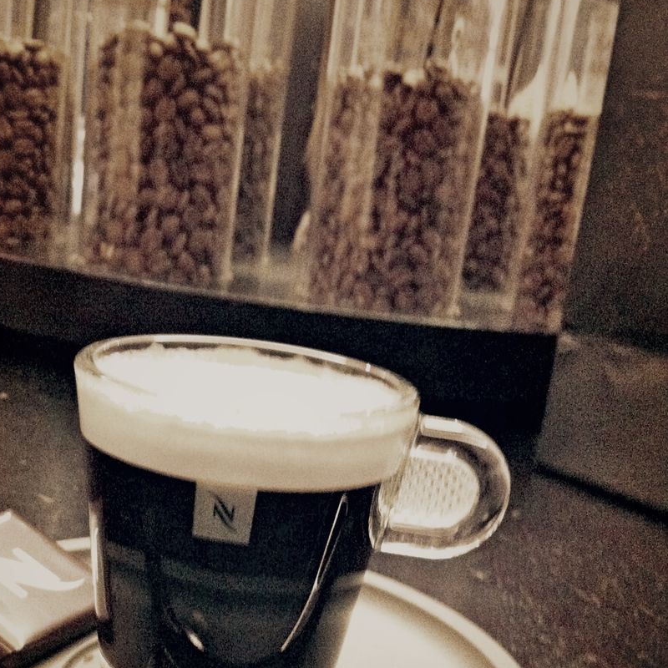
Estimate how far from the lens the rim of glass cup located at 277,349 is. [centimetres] 38.3 cm
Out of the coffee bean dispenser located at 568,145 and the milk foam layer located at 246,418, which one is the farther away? The coffee bean dispenser
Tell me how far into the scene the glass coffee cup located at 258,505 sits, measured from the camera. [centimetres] 32.8 cm
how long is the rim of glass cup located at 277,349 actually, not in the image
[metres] 0.079 m
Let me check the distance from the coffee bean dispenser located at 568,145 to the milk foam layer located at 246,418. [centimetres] 39.9 cm
